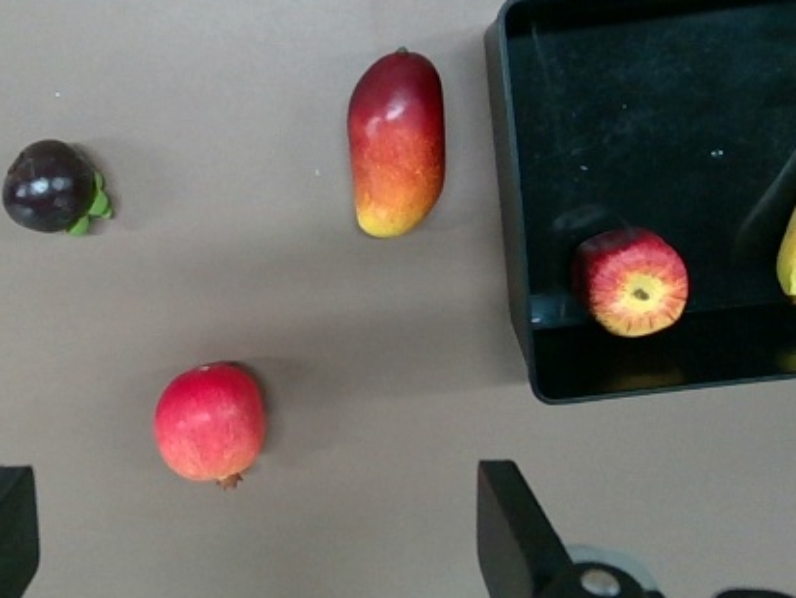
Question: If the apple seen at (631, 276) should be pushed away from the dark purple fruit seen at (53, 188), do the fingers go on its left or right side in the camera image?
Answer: left

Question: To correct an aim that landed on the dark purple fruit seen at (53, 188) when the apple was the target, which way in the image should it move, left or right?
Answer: right

